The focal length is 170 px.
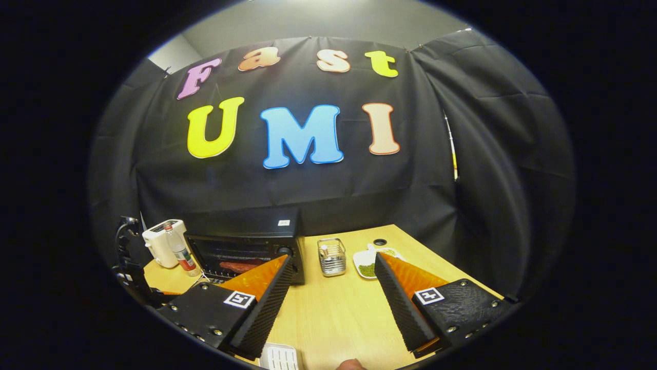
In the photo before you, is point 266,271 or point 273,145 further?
point 273,145

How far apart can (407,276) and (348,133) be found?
62.6 cm

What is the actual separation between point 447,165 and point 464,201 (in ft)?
0.72

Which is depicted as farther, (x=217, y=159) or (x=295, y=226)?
(x=217, y=159)

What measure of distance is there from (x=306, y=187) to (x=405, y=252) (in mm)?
459

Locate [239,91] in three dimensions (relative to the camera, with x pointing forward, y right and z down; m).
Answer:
(0.538, -0.411, -0.501)

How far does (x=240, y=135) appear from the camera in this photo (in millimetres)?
574

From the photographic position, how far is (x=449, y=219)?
66.4 cm

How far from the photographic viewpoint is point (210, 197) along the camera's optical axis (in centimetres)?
59.3

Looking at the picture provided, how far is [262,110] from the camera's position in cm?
56.8

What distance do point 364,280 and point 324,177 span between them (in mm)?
441

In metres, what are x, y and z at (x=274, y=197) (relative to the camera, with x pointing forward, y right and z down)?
(0.628, -0.220, 0.039)

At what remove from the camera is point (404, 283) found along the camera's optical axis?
82 millimetres

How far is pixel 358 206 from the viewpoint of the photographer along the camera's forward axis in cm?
67.5

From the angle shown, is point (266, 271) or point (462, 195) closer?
point (266, 271)

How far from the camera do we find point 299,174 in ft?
2.06

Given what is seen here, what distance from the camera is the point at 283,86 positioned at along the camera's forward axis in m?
0.56

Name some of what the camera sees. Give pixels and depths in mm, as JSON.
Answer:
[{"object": "oven", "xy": [246, 241], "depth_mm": 329}, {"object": "food", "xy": [239, 267], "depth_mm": 334}]
